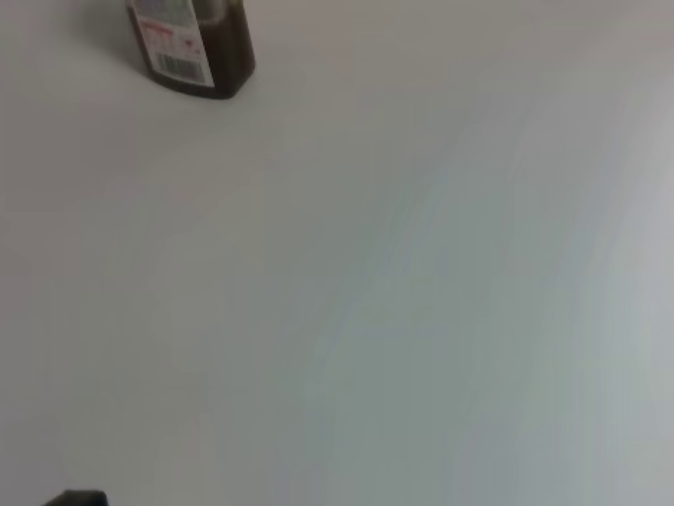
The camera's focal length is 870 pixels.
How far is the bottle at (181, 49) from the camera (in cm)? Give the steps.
True size ≈ 6.0 cm
Edges: (140, 49), (252, 49)
Size in pixels = 252 - 140 = 112 px
Distance = focal length · true size / size in pixels = 870 · 6.0 / 112 = 46.6 cm
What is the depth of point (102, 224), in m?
0.43
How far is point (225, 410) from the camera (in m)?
0.36
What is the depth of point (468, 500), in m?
0.34
